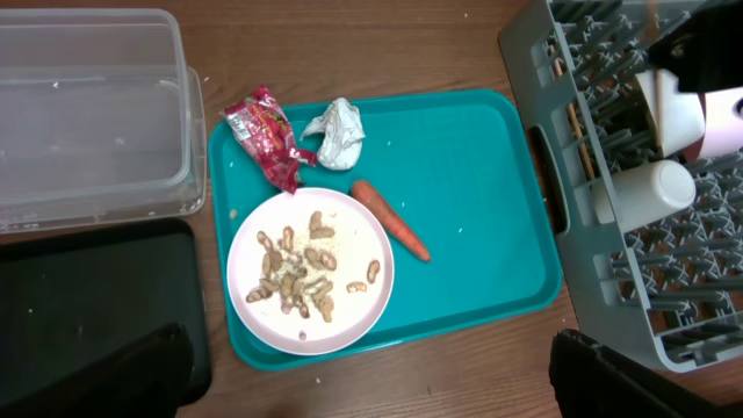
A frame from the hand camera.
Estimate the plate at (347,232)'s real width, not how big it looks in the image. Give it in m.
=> 0.187
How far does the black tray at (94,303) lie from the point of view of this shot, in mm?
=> 396
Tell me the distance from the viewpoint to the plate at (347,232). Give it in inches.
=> 17.8
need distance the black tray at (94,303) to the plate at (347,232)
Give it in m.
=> 0.281
